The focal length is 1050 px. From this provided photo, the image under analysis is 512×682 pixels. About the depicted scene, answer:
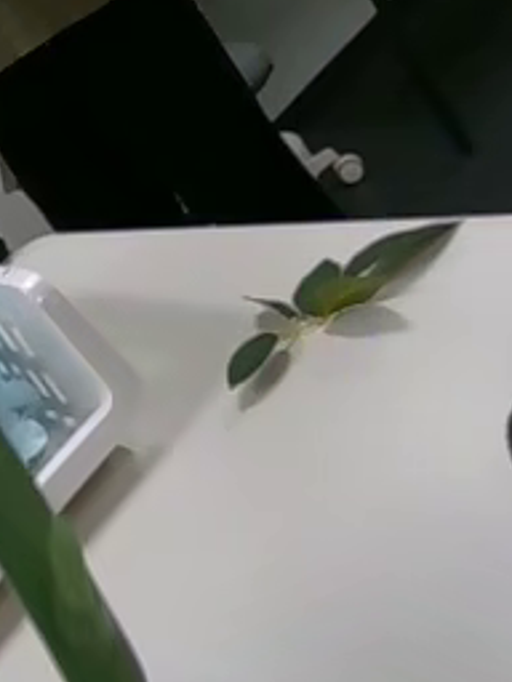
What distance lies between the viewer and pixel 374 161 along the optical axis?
2.461 metres

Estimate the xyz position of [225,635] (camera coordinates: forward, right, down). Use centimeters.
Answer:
(48.2, -1.5, 12.9)

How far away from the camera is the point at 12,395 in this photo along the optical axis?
677 millimetres

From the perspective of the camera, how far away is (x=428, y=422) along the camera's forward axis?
1.671 feet

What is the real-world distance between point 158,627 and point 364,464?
0.123 meters

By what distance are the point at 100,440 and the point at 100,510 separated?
0.041 meters

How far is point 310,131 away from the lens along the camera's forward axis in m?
2.777

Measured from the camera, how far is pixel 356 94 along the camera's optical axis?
2791mm

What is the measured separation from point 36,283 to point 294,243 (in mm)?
195

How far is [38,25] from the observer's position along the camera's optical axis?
134.5cm

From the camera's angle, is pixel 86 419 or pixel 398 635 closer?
pixel 398 635

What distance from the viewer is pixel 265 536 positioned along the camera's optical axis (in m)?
0.514

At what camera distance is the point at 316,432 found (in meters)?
0.550

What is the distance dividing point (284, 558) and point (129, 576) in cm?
9.6

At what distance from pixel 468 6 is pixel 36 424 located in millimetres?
2471

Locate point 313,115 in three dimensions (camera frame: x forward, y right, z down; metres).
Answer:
(2.839, 0.155, -0.617)

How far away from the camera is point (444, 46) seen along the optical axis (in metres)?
2.728

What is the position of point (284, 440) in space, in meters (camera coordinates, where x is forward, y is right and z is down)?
(0.559, 0.014, 0.051)

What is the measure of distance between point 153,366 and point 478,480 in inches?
11.20
